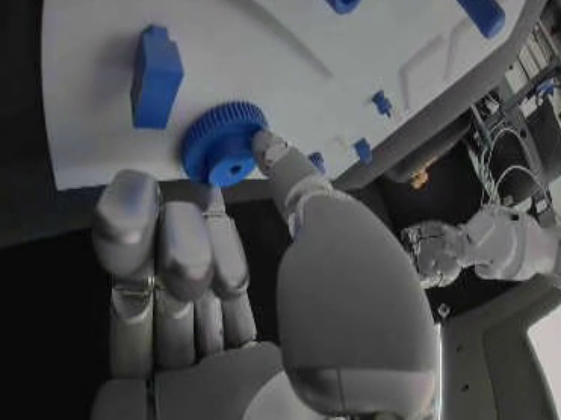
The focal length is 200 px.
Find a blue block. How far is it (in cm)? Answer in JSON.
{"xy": [154, 77], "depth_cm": 4.9}
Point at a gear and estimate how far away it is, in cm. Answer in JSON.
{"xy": [220, 144], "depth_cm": 12.0}
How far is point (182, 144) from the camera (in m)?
0.120
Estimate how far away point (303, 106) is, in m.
0.137
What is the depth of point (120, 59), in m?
0.056
